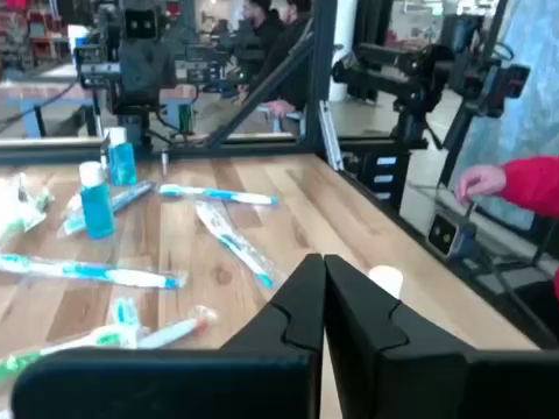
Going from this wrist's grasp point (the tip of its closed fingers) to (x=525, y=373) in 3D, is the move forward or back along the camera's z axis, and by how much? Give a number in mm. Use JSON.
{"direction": "back", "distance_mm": 75}

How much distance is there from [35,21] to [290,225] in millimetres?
5223

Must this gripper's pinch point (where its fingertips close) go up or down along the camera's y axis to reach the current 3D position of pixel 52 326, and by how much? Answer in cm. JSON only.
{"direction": "down", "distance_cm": 8.1}

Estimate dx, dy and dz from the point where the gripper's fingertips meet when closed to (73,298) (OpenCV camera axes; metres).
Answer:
(-0.208, 0.065, 0.251)

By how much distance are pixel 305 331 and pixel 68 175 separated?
692 mm

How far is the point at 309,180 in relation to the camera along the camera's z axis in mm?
667

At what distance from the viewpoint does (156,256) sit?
43.0 centimetres

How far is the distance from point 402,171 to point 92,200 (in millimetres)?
674

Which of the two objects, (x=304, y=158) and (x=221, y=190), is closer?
(x=221, y=190)

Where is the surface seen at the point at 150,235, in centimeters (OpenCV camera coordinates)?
(-16.0, 3.3, 47.4)

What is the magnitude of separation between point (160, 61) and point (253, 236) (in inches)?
11.24

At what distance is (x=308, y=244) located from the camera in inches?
18.39

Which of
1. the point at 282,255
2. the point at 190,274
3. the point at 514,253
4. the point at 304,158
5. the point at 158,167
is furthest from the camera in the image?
the point at 514,253

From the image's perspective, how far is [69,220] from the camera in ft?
1.573

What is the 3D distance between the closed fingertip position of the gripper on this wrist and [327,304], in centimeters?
2.2

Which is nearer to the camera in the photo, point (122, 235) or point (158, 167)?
point (122, 235)

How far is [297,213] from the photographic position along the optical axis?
54.7cm

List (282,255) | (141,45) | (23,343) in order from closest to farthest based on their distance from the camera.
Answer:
1. (23,343)
2. (282,255)
3. (141,45)

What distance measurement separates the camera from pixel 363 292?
7.9 centimetres

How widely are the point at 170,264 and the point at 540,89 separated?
7.754ft

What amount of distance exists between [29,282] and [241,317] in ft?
0.724

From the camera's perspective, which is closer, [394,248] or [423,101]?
[394,248]

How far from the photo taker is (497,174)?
2.108ft

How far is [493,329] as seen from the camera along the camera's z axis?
0.336 meters

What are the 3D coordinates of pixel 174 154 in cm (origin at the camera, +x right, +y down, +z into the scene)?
(-20.3, -10.7, 73.4)

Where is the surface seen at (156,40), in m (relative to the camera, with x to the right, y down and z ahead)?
(-0.175, -0.241, 0.541)

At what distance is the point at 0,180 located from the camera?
0.607 metres
